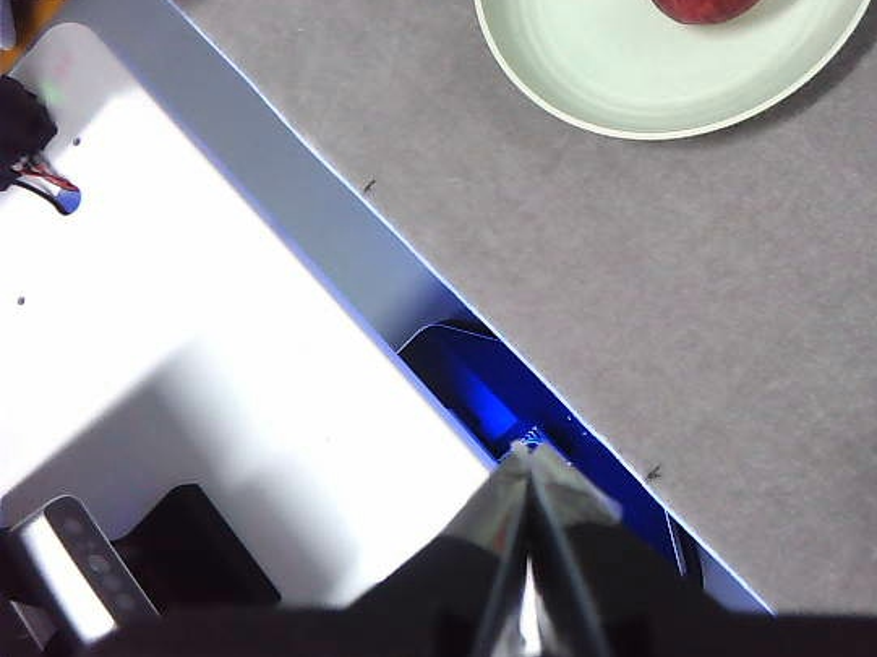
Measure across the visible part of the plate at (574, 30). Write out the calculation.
Actual size ≈ 17.4 cm
Edges: (487, 39), (845, 39)
Size in pixels = 845 - 487 = 358 px
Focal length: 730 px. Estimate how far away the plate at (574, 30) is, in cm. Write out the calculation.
Depth = focal length · actual size / size in pixels = 730 · 17.4 / 358 = 35.5 cm
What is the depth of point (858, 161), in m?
0.351
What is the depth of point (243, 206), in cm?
42.2
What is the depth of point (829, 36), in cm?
34.3
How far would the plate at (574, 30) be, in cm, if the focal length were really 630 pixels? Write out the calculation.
Depth = focal length · actual size / size in pixels = 630 · 17.4 / 358 = 30.6 cm
